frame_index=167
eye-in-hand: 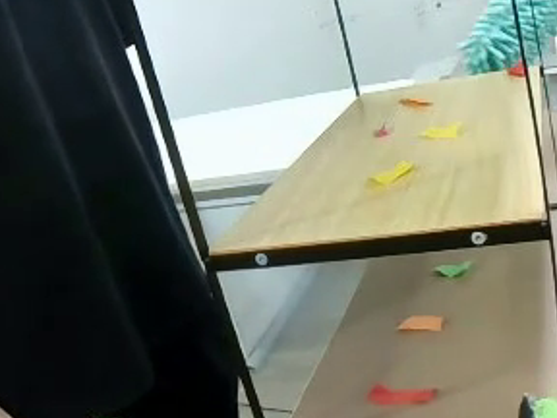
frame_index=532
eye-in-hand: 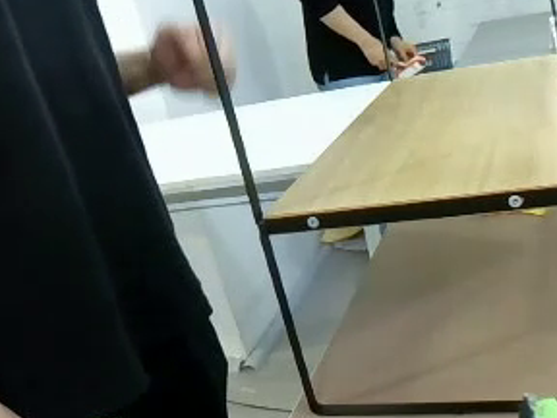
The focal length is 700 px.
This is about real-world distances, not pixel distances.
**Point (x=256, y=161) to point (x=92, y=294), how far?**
650 mm

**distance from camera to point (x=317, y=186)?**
480 mm

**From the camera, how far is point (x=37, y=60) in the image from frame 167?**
614 mm

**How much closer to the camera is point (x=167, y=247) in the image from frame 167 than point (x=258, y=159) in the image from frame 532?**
509 mm

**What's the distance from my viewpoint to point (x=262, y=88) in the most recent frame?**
2587 mm

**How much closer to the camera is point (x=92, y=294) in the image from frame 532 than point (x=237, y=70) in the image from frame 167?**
1812 mm

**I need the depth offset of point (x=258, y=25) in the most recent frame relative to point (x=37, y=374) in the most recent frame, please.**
1998 mm

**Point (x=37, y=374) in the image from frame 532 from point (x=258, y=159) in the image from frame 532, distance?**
712 mm

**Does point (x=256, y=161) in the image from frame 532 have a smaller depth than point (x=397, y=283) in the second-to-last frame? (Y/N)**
N

